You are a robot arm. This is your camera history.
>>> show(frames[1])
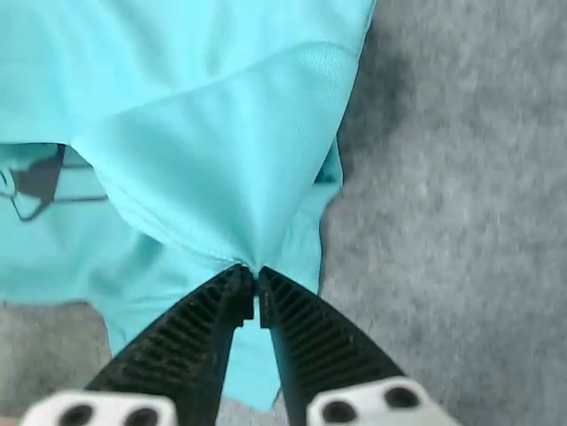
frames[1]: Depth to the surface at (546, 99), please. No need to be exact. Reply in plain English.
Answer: Its depth is about 21 centimeters.
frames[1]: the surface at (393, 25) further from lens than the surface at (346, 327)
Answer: Yes.
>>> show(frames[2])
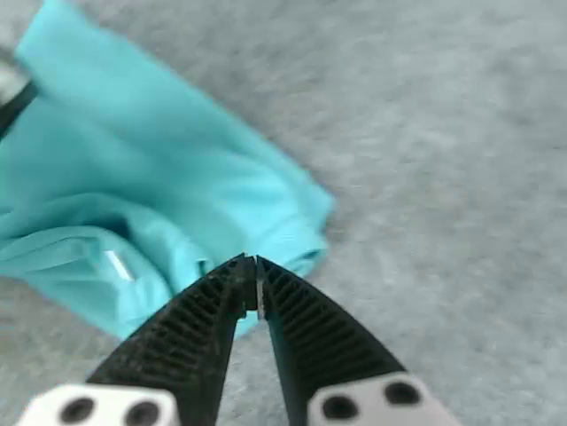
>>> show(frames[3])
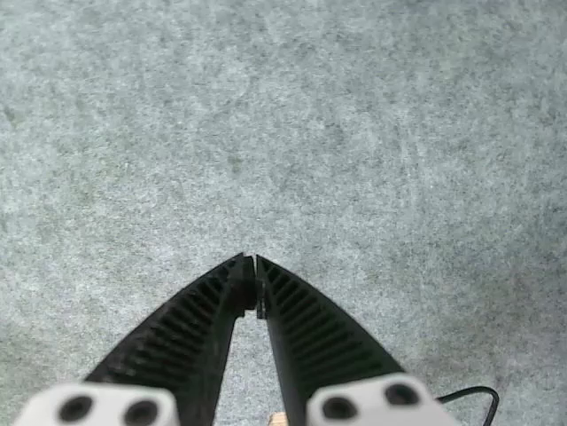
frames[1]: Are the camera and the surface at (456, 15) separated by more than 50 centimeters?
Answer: No.
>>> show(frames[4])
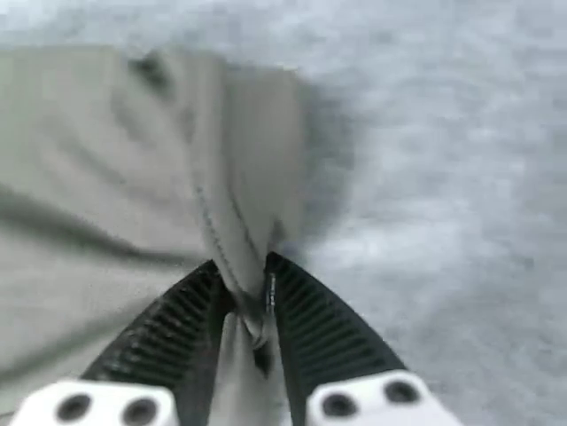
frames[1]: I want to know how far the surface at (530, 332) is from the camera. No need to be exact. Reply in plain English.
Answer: 25 centimeters from the camera.
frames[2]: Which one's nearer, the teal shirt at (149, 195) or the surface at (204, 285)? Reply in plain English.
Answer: The surface at (204, 285) is nearer the lens.
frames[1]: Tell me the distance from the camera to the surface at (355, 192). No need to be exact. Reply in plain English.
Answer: I'd estimate 23 centimeters.
